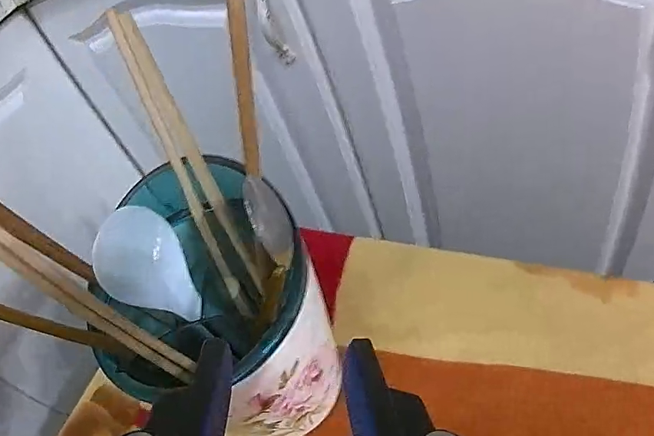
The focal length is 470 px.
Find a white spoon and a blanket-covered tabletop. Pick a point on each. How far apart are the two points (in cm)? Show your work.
White spoon: pixel (145, 263), depth ≈ 25.1 cm
Blanket-covered tabletop: pixel (544, 381), depth ≈ 23.8 cm
Difference across the image ≈ 24.0 cm
Depth difference = 25.1 - 23.8 = 1.3 cm
Total distance = √(difference across the image² + depth difference²) = √(24.0² + 1.3²) = 24.0 cm
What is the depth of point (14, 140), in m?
0.642
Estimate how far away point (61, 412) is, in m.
0.769
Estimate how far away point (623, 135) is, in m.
0.396
